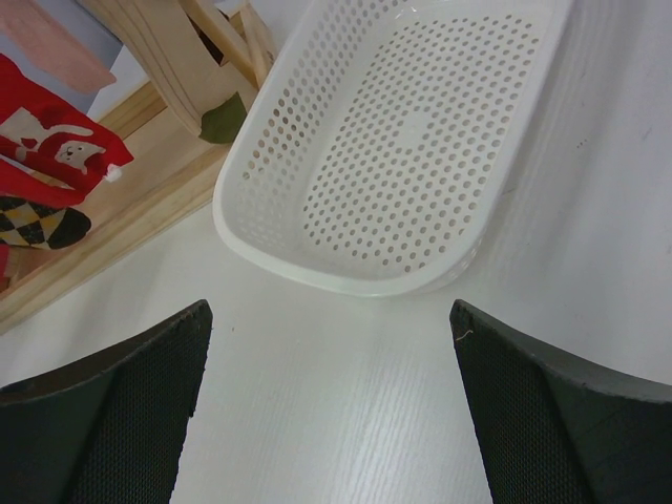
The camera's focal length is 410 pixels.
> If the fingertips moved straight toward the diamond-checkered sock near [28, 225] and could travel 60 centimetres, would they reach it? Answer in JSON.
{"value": true}
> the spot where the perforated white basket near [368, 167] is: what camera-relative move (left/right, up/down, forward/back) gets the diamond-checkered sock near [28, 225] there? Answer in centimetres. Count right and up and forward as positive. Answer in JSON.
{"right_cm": 36.0, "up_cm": 5.3, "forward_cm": -3.8}
